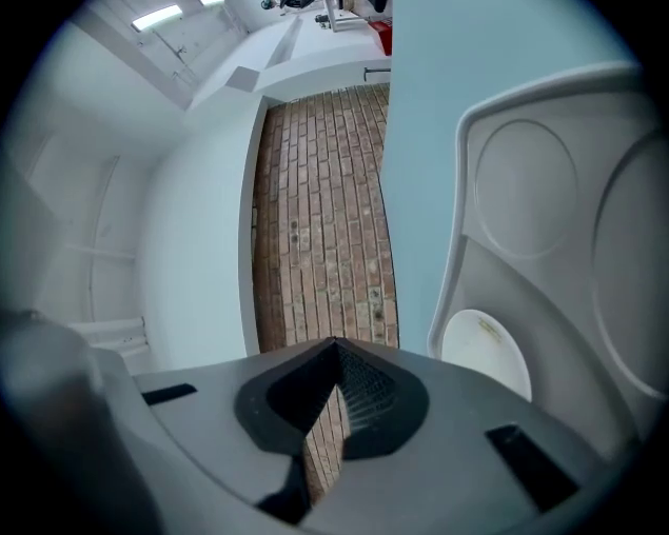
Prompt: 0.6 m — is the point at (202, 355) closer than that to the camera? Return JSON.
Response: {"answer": false}

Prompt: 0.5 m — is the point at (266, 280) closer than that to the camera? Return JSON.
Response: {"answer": false}

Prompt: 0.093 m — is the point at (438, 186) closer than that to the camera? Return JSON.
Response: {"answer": false}

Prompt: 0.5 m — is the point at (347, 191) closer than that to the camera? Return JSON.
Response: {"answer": false}

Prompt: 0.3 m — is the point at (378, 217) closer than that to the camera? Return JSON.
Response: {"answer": false}

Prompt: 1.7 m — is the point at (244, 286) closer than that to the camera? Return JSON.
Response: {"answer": true}

